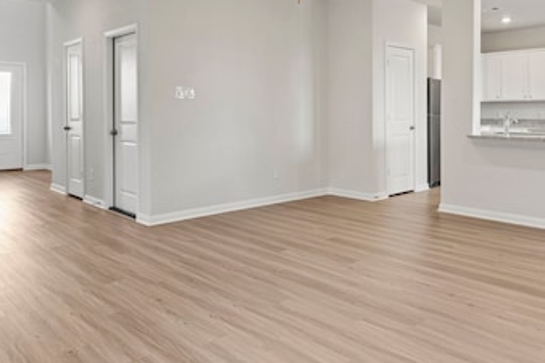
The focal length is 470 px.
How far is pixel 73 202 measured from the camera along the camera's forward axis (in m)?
6.80

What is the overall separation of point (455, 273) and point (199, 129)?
3.32 m

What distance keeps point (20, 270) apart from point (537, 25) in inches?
341

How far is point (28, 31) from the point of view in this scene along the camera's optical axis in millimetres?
10190

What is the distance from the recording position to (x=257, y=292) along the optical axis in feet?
11.0

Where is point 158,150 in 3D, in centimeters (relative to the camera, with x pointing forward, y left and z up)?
(532, 119, 36)

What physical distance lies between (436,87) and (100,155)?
5072mm

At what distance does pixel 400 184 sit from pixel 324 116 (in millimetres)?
1498

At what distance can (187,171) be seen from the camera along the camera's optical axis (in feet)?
18.3

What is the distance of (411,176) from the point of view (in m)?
6.98

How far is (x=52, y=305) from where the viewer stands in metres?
3.32

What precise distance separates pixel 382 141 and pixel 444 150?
1.17 metres

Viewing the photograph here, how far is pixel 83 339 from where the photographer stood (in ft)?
9.30

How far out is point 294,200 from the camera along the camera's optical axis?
6530 mm

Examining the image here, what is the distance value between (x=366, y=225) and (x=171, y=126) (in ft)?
7.85

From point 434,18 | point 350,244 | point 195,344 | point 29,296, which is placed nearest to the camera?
point 195,344

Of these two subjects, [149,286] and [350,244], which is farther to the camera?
[350,244]

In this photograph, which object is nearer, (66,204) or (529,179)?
(529,179)

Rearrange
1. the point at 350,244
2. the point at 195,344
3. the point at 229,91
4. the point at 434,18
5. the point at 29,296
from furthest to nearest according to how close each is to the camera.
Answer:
the point at 434,18 > the point at 229,91 > the point at 350,244 > the point at 29,296 > the point at 195,344

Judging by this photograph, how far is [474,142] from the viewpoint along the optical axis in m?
5.13

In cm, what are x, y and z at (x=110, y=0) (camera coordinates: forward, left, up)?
(581, 193, 221)

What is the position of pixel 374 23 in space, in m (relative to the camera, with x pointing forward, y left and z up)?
(6.14, -1.41, 2.17)

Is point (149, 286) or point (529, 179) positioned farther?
point (529, 179)
